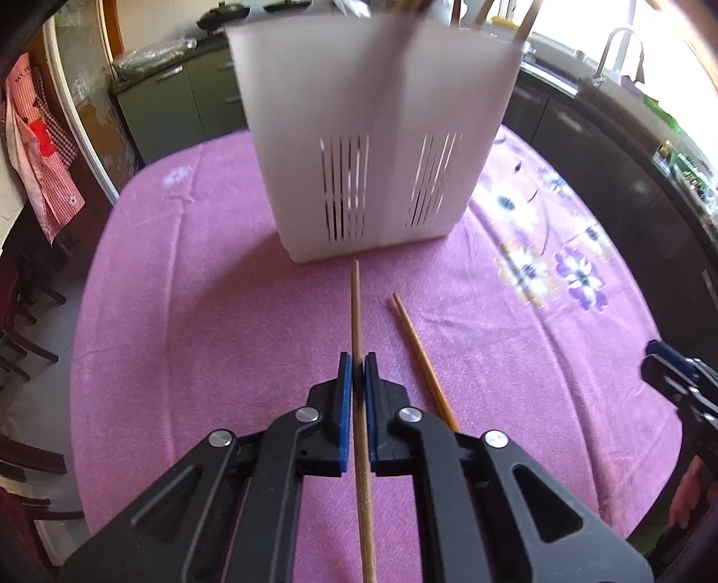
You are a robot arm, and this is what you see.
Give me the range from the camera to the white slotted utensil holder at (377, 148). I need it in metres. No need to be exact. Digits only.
0.12
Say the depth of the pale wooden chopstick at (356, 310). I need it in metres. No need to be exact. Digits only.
0.14
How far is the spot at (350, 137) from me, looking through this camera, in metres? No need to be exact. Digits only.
0.11
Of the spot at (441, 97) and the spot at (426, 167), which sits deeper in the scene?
spot at (426, 167)
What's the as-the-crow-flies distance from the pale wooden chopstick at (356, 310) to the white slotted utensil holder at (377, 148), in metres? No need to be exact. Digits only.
0.08
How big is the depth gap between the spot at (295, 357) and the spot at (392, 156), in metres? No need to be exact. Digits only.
0.03
